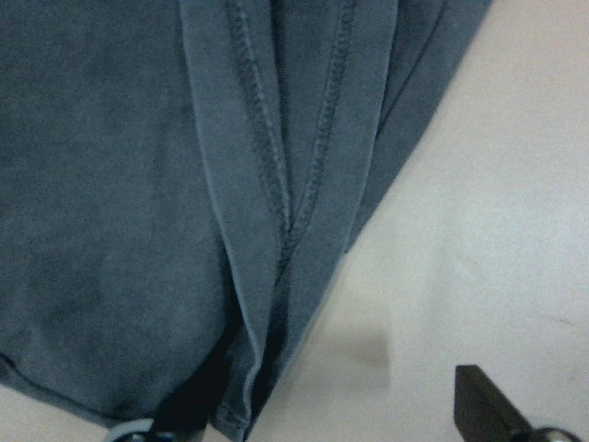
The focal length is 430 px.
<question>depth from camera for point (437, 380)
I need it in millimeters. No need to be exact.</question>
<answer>177 millimeters.</answer>
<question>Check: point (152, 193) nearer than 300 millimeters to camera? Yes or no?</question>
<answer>Yes.</answer>
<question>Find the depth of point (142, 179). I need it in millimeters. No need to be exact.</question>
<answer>168 millimeters.</answer>
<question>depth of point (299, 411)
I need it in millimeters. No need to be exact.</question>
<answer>170 millimeters.</answer>
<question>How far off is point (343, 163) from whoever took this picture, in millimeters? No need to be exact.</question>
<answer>174 millimeters.</answer>
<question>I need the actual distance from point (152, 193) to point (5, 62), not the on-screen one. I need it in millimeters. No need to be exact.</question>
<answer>74 millimeters.</answer>
